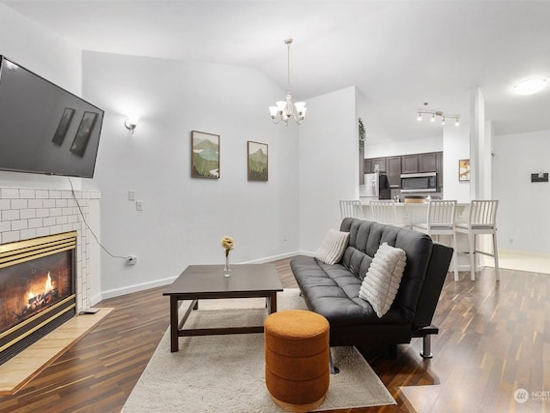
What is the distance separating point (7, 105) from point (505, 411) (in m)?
3.54

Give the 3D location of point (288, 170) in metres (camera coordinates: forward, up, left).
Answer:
(5.60, 0.67, -0.25)

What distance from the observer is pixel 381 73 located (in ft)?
14.8

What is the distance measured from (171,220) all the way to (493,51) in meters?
4.58

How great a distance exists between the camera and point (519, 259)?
5.74m

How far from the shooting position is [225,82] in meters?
4.53

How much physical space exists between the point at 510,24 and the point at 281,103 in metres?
2.60

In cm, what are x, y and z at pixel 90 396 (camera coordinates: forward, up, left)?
(171, -108, 105)

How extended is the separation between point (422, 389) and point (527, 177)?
6.94m

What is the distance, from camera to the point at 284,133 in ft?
18.1

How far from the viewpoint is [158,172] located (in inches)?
149

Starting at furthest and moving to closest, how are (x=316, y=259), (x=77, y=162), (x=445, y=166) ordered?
1. (x=445, y=166)
2. (x=316, y=259)
3. (x=77, y=162)

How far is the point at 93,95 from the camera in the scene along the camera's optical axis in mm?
3292

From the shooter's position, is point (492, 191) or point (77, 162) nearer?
point (77, 162)

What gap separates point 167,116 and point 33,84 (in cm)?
173

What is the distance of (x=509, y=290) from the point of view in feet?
11.9

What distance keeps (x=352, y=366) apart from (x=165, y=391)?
116cm

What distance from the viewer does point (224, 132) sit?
4515 mm

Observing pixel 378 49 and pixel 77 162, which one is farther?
pixel 378 49

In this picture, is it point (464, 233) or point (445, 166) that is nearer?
point (464, 233)

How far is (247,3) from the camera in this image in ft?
9.67

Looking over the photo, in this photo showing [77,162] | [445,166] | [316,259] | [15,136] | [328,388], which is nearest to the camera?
[328,388]

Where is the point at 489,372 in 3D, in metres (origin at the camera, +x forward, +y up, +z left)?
(1.89, -1.05, -1.36)
